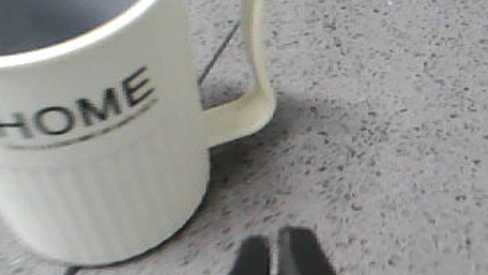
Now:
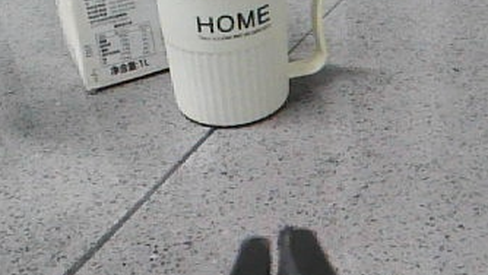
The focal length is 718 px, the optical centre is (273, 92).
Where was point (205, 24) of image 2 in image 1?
[9, 124]
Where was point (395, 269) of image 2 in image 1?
out of view
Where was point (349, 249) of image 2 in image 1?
out of view
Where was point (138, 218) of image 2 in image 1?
out of view
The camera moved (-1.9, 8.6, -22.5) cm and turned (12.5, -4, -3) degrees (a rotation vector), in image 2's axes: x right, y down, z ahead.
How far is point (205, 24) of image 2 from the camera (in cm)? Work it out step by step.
Match in image 1: (9, 124)
Lens distortion: small
With the camera's turn undone = (9, 124) rotated by (-12.5, 4, 3) degrees = (52, 269)
Disparity in y = 269 - 24 = 245 px
Pixels from centre = 269 - 92 = 177 px
Depth = (focal length * move down - pixels from centre * move ahead) / disparity = (718 * 8.6 - 177 * (-22.5)) / 245 = (6174.8 - (-3982.5)) / 245 = 10157.3 / 245 = 41.5 cm
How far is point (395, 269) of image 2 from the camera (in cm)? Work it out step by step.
Match in image 1: out of view, so can't triangulate
Estimated depth ≈ 33.8 cm
